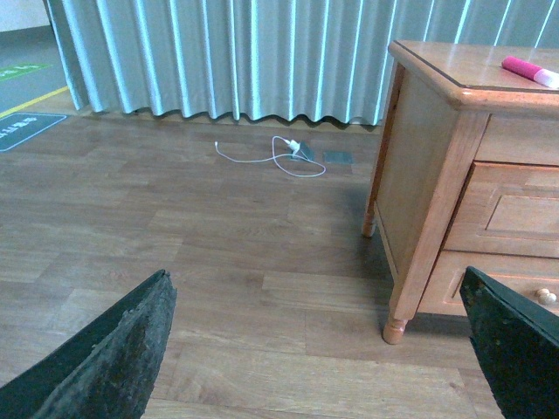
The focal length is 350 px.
What's the depth of the spot at pixel (262, 402) in this frame?
[A] 597 mm [B] 1696 mm [C] 2859 mm [D] 1006 mm
[A] 597 mm

Is the spot at pixel (226, 140) less than 700 mm out from the lens?
[A] No [B] Yes
[A] No

I need the actual distance from the spot at pixel (226, 140) to the spot at pixel (323, 212), not the on-screen one.
[A] 1364 mm [B] 643 mm [C] 143 mm [D] 304 mm
[B] 643 mm

Depth-wise, the spot at pixel (300, 17) or the spot at pixel (75, 186): which comes first?
[A] the spot at pixel (75, 186) [B] the spot at pixel (300, 17)
[A] the spot at pixel (75, 186)

Which is closer: the spot at pixel (123, 339), the spot at pixel (253, 288)?
[A] the spot at pixel (253, 288) [B] the spot at pixel (123, 339)
[B] the spot at pixel (123, 339)

how far away is the spot at pixel (75, 186) from the spot at pixel (300, 17)
[A] 1093 mm [B] 1593 mm [C] 2320 mm
[A] 1093 mm

How far is the spot at pixel (262, 402) from the spot at pixel (123, 339)?
[A] 297 mm [B] 1220 mm [C] 146 mm [D] 602 mm
[D] 602 mm

How far away from the viewer does the spot at pixel (323, 212) sit?
[A] 1590 mm [B] 2308 mm [C] 1095 mm [D] 3350 mm
[C] 1095 mm

